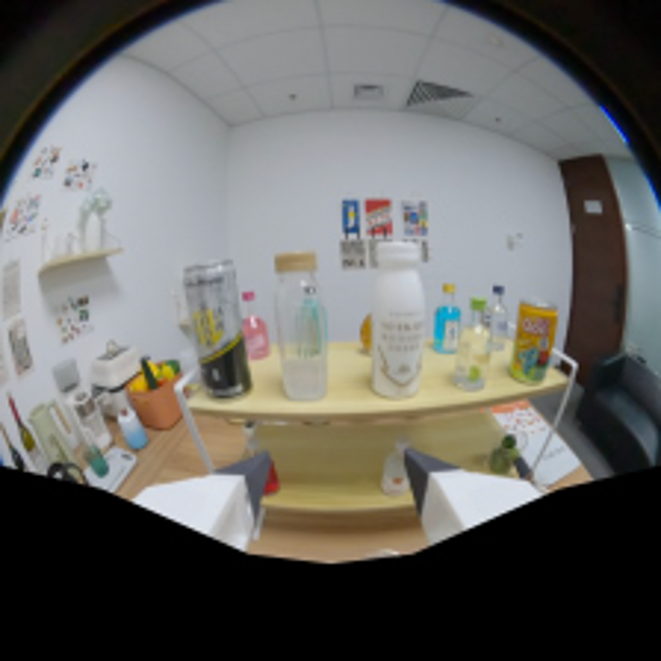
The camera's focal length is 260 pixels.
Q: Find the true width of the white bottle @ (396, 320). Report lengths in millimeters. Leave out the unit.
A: 46
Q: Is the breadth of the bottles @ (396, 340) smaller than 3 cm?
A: No
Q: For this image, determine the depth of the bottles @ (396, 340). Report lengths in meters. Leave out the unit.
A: 0.228
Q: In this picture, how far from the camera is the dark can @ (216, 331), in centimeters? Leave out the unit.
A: 23.1
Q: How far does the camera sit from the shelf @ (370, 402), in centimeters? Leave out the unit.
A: 24.5
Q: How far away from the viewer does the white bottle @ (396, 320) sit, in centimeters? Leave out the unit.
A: 22.3
